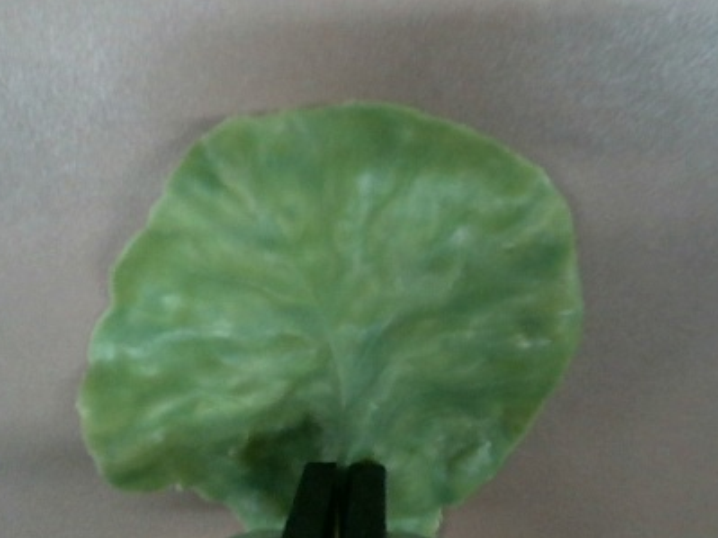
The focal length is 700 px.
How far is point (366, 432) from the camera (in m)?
0.156
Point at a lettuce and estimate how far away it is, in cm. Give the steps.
Position in the image: (348, 288)
Edges: (123, 254), (555, 386)
Apparent span = sqrt((555 - 123)^2 + (386 - 254)^2) = 452 px
Physical span: about 10.2 cm
Depth = focal length * physical span / apparent span = 700 * 10.2 / 452 = 15.8 cm
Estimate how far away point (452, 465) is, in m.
0.162
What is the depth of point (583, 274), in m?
0.166
